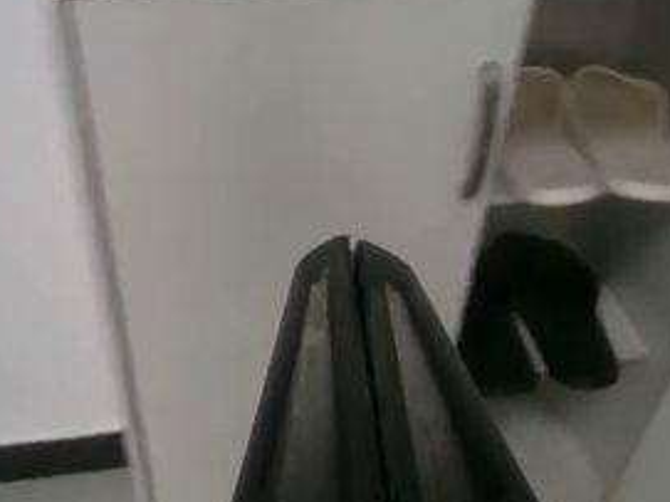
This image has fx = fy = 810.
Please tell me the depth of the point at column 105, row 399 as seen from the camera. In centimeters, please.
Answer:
Approx. 89.2 cm.
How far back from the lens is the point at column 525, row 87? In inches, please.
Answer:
Approx. 24.9 in.
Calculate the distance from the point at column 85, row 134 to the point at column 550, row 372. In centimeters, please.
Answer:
Approx. 47.3 cm.
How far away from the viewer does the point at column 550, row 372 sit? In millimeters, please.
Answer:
Approx. 711 mm.
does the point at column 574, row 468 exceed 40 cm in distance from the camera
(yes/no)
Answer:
Yes.
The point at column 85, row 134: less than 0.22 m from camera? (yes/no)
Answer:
No.
